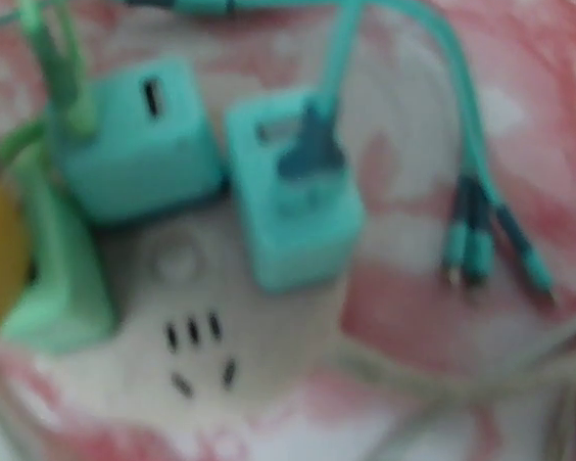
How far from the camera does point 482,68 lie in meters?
0.244

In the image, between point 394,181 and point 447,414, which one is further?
point 394,181

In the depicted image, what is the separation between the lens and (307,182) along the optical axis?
149mm

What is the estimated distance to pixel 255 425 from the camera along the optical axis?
20.9cm

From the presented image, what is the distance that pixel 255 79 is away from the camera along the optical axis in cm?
24.6

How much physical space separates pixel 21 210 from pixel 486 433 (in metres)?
0.154

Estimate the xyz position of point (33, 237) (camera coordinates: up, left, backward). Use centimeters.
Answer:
(-0.2, 5.9, -15.0)

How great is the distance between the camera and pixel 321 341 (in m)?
0.179

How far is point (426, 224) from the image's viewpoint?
22.7cm

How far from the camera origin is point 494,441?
0.204 metres

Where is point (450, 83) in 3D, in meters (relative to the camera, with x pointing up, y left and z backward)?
(0.053, -0.061, -0.243)

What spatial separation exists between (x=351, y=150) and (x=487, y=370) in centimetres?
8.8

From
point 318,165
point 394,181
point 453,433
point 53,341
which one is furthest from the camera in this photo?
point 394,181

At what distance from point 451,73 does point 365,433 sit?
0.434ft

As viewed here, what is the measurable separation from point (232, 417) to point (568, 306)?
11.8cm

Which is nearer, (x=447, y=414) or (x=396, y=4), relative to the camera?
(x=447, y=414)

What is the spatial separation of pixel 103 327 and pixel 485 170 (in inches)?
5.25

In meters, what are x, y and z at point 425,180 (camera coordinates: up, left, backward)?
(0.017, -0.047, -0.232)

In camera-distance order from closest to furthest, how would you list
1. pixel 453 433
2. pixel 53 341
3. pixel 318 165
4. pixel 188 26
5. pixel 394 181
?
pixel 318 165 → pixel 53 341 → pixel 453 433 → pixel 394 181 → pixel 188 26

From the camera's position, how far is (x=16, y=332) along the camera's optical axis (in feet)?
0.492

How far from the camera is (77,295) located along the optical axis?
157mm

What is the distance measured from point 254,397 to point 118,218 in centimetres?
6.0

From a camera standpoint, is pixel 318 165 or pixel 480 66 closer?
pixel 318 165
